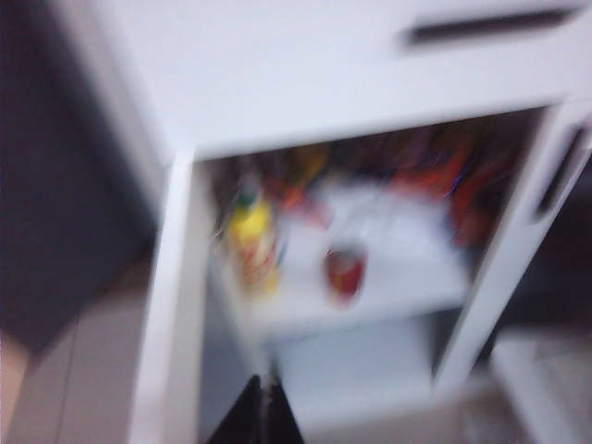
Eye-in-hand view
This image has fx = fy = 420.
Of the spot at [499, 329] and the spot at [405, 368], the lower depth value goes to the spot at [499, 329].
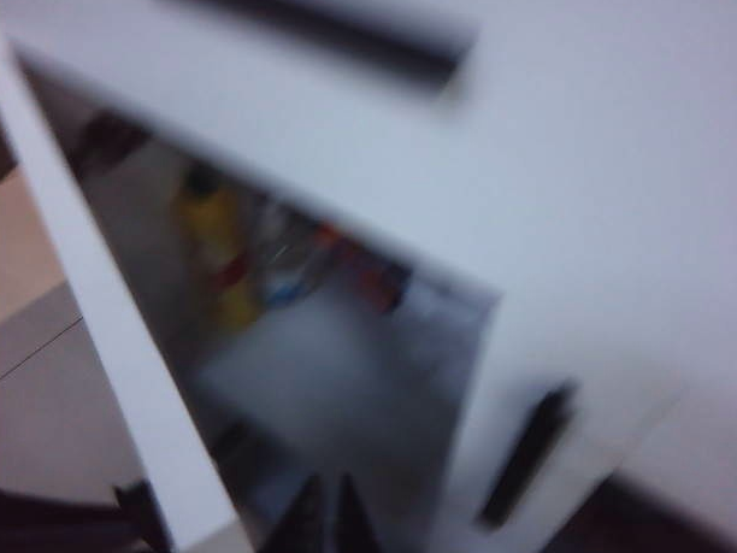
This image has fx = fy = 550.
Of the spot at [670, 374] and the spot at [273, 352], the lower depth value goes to the spot at [670, 374].
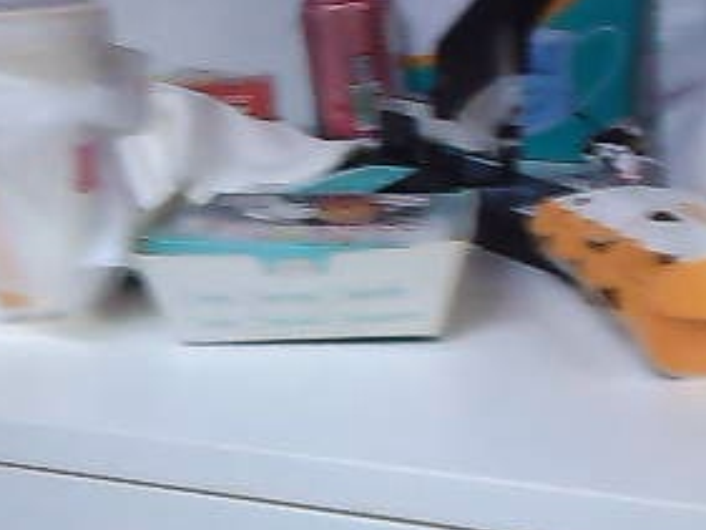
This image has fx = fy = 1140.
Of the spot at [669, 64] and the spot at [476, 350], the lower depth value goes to the spot at [476, 350].
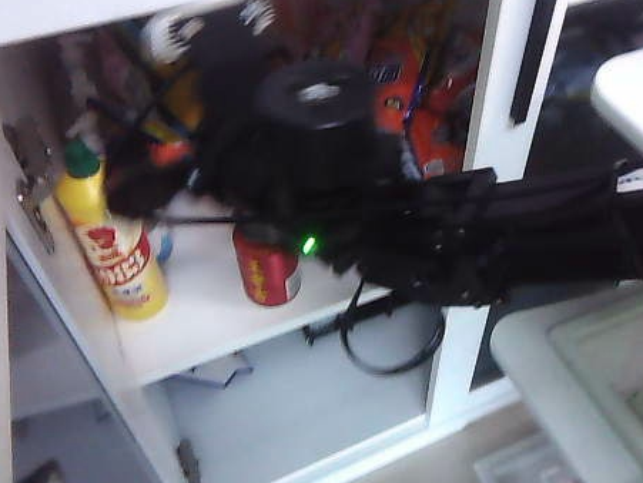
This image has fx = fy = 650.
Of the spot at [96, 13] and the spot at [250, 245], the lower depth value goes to the spot at [96, 13].
